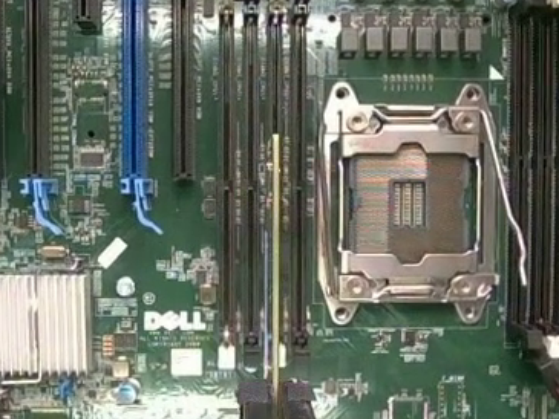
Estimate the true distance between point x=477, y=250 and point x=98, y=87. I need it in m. My estimate is 0.175 m.
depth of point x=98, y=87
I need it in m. 0.252 m.
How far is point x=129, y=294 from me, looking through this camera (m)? Approximately 0.254 m.
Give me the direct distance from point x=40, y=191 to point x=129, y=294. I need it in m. 0.057 m
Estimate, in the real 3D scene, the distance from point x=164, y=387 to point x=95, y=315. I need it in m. Looks like 0.043 m.
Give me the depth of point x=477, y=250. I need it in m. Depth: 0.262 m.
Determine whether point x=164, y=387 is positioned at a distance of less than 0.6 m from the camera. yes
